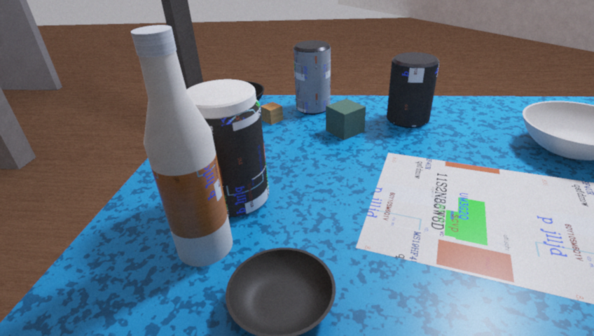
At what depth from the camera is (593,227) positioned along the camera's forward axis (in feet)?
1.319

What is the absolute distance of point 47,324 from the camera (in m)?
0.330

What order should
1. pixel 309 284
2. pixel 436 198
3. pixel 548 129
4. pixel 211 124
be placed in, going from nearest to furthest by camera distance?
pixel 309 284 < pixel 211 124 < pixel 436 198 < pixel 548 129

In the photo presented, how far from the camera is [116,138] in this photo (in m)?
2.104

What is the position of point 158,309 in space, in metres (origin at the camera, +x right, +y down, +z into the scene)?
(-0.129, 0.132, 0.338)

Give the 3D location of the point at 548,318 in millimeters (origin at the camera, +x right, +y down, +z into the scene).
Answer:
(216, 130, 313)

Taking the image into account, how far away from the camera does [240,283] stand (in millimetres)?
342

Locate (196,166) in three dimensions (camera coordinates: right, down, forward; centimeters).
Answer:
(-8.9, -0.1, 32.1)

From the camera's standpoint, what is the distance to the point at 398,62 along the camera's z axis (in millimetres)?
577

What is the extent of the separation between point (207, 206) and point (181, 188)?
0.111ft

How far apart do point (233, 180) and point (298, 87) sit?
310mm

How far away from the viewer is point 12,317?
33.8 cm

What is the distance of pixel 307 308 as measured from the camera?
1.075ft

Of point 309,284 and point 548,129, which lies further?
point 548,129

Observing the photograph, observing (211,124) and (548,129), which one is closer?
(211,124)

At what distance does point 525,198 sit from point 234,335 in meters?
0.379

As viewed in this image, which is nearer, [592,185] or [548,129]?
[592,185]

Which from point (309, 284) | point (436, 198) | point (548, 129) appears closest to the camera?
point (309, 284)

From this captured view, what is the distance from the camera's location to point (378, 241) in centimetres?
39.9

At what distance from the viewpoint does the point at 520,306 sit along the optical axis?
324 millimetres

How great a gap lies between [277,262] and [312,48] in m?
0.395

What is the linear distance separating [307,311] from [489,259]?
0.196m

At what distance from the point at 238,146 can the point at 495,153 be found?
1.274 feet
